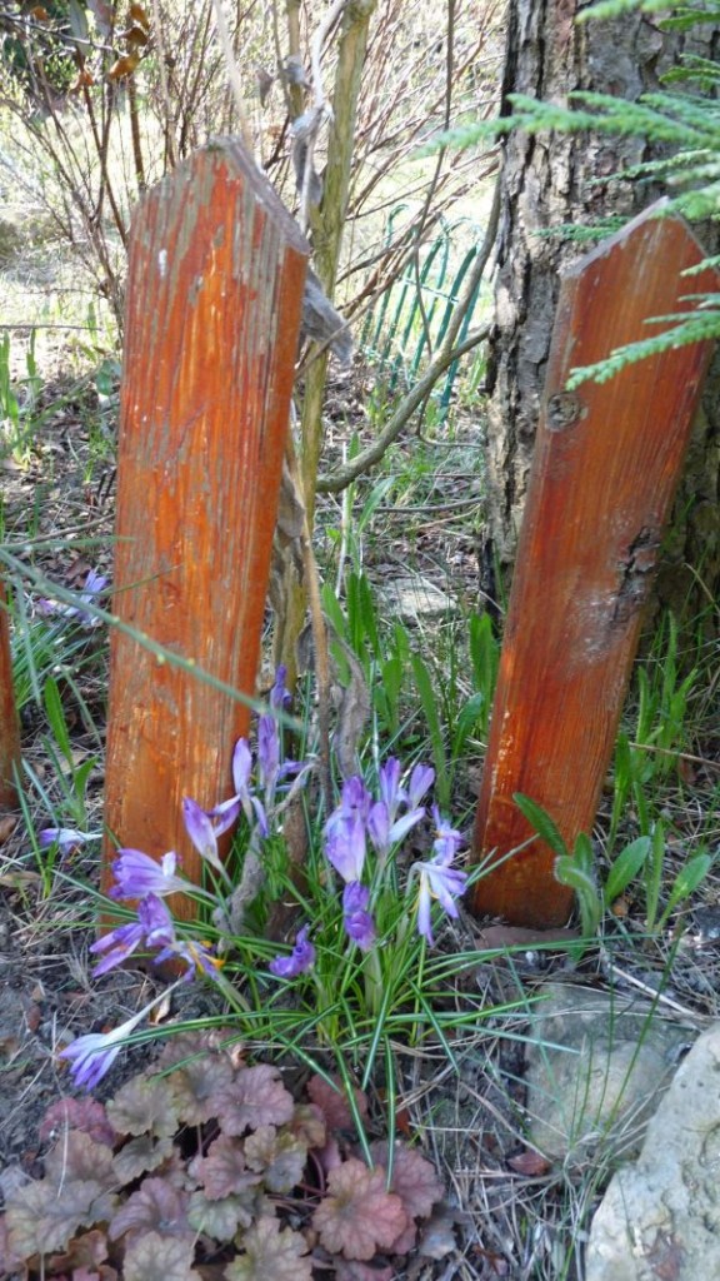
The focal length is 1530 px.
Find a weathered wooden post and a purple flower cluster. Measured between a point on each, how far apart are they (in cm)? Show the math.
Weathered wooden post: pixel (194, 478), depth ≈ 71.4 cm
Purple flower cluster: pixel (166, 883), depth ≈ 74.0 cm
Gap across the image ≈ 19.3 cm
Depth gap = 74.0 − 71.4 = 2.6 cm
Distance = √(gap across the image² + depth gap²) = √(19.3² + 2.6²) = 19.5 cm
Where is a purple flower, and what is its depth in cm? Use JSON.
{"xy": [440, 881], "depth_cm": 72.6}
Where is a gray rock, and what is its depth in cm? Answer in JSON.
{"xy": [598, 1071], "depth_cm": 76.2}
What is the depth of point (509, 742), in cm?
80.1
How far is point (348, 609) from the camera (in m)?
0.938
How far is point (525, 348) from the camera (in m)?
0.974
